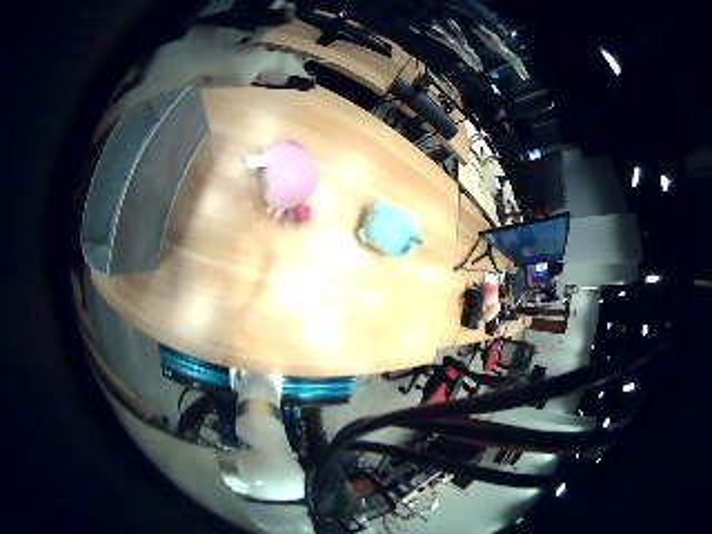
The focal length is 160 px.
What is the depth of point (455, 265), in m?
0.70
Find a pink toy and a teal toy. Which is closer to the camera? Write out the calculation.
Pink toy: pixel (285, 172), depth ~ 23.8 cm
Teal toy: pixel (392, 225), depth ~ 35.5 cm
Comparison: 23.8 < 35.5
Answer: pink toy
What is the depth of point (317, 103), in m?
0.36
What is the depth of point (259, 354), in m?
0.26
